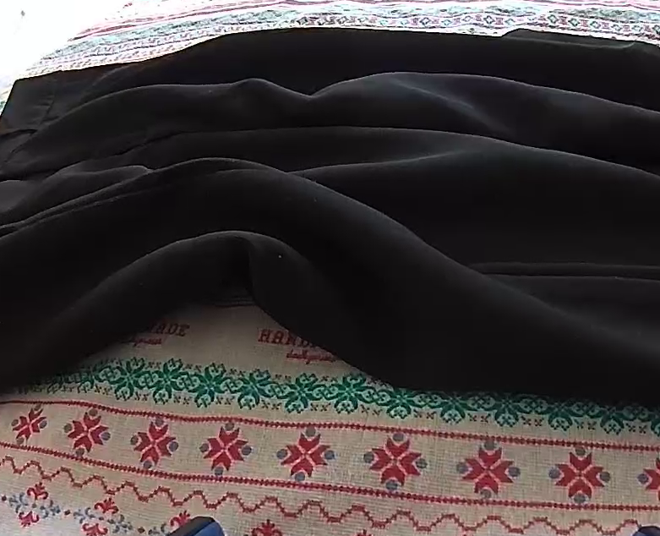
[request] Give me the depth of the point at (466, 316). Reply in plain English.
[reply] Somewhere near 19.3 centimeters.
[request] So which is further, the point at (76, 89) or the point at (145, 141)? Reply in plain English.
[reply] Probably the point at (76, 89).
[request] Tell me if the point at (656, 519) is nearer to the camera than 34 centimeters. Answer yes or no.
[reply] Yes.
[request] Please tell me whether the point at (471, 8) or the point at (338, 115) is farther from the camera. Reply in plain English.
[reply] That's the point at (471, 8).
[request] Is the point at (599, 392) out past 10 centimeters from the camera? Answer yes or no.
[reply] Yes.
[request] Length of the straight line joining the point at (338, 115) and the point at (76, 89)? Reply in plain English.
[reply] The distance is about 26.8 centimeters.
